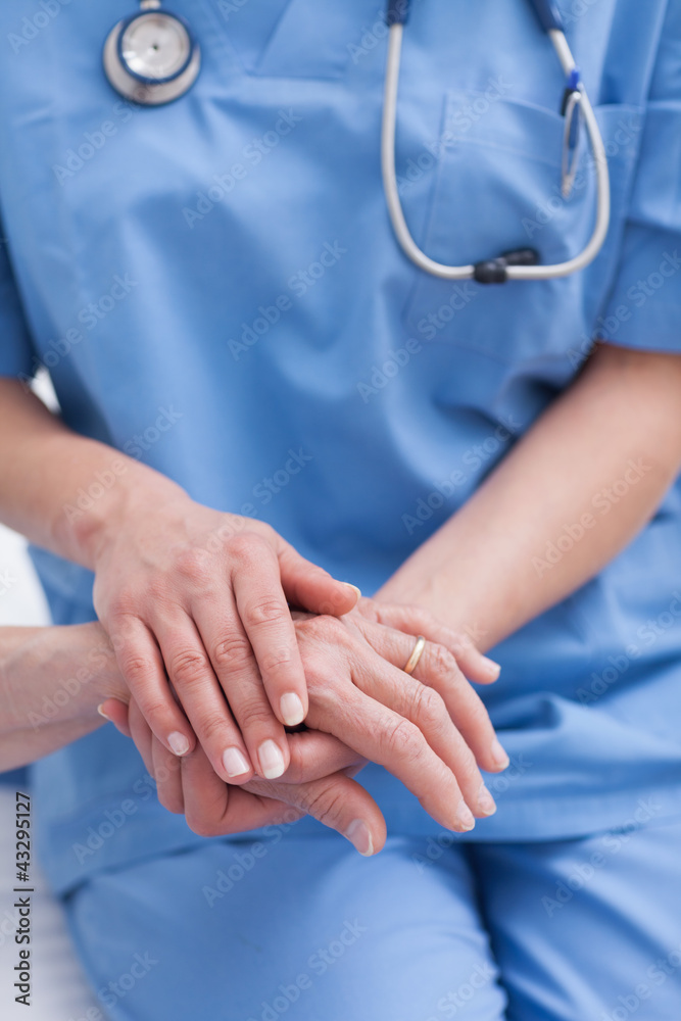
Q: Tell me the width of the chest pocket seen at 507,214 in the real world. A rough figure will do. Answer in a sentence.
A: Side to side, the width of the chest pocket seen at 507,214 is about 4 inches.
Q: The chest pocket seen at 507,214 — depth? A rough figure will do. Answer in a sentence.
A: The chest pocket seen at 507,214 appears at a camera distance of 26 inches.
